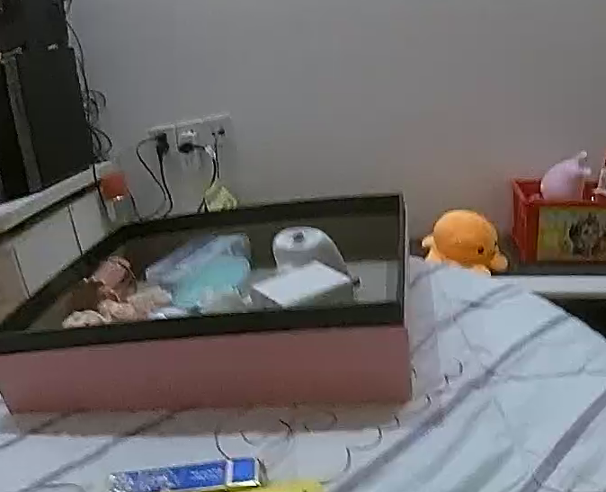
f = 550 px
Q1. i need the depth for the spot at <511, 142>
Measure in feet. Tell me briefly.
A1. Estimated at 4.5 ft.

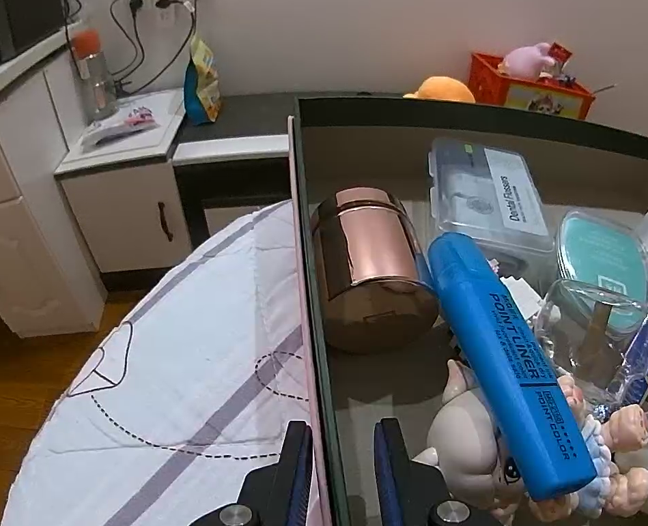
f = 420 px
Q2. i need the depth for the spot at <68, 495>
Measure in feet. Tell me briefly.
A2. Estimated at 0.4 ft.

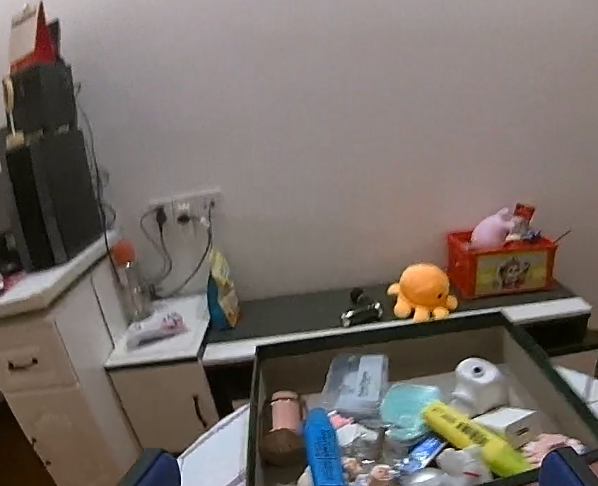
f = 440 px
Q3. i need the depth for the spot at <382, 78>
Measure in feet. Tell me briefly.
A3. Estimated at 4.2 ft.

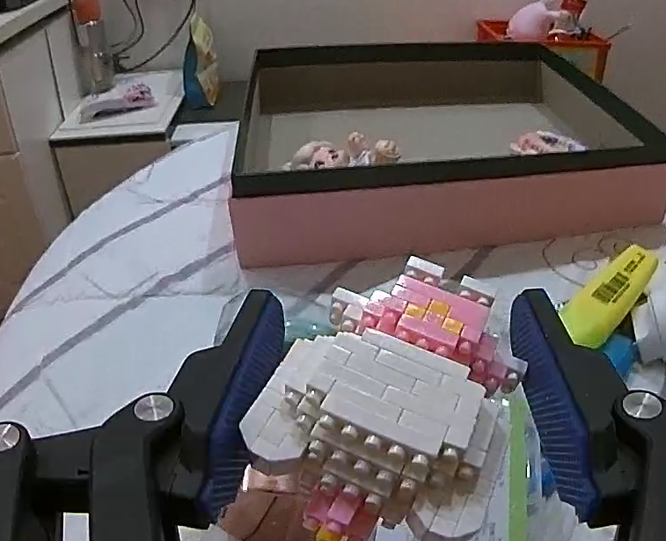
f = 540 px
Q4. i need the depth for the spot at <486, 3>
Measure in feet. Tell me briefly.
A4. Estimated at 4.3 ft.

